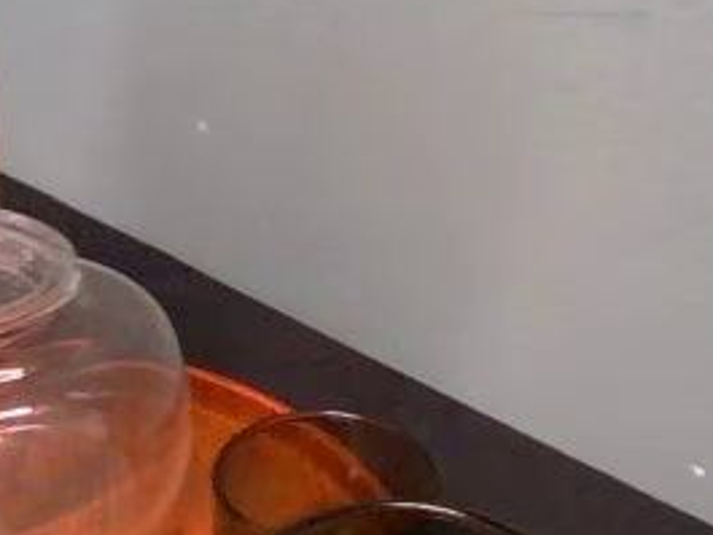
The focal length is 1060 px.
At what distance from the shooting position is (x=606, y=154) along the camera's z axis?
1.308 ft

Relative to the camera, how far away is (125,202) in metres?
0.622

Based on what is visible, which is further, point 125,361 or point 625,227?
point 625,227

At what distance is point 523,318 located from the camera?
44.4 cm

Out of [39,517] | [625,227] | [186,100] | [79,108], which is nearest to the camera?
[39,517]

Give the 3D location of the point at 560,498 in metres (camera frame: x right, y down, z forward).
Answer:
(0.078, 0.089, 0.400)

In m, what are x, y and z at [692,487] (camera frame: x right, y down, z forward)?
(0.131, 0.086, 0.405)

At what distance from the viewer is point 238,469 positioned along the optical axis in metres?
0.309

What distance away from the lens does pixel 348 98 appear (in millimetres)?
482

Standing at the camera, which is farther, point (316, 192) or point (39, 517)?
point (316, 192)

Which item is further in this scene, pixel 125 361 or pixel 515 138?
pixel 515 138

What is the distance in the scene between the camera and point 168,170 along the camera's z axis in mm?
588

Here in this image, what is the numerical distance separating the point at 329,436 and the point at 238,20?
0.854 feet

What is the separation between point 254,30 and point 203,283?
0.438 ft

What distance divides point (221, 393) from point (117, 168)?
0.237 meters

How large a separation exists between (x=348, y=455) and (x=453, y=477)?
93 millimetres

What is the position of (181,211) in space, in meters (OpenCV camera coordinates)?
(-0.096, -0.031, 0.588)

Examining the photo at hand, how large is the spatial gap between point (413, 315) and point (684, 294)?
5.39 inches

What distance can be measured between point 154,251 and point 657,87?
0.313 metres

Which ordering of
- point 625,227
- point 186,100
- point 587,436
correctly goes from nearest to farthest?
point 625,227
point 587,436
point 186,100

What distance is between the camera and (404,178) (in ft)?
1.543

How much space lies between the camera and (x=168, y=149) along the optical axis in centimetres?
58.3

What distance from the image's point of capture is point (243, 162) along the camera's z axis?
0.543 meters
